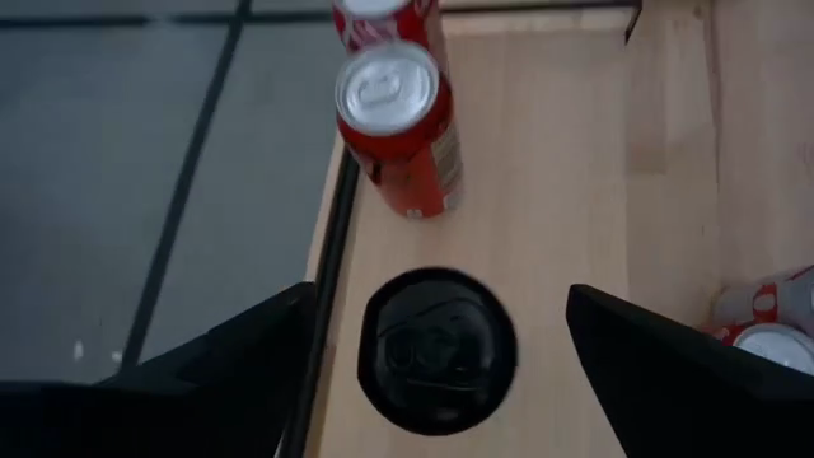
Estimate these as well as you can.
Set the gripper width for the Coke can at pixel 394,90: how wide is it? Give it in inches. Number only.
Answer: 2.4
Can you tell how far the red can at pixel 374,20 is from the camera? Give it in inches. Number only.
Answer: 9.4
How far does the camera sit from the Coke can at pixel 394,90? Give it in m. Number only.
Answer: 0.207
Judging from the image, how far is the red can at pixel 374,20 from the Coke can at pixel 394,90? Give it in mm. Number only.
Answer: 61
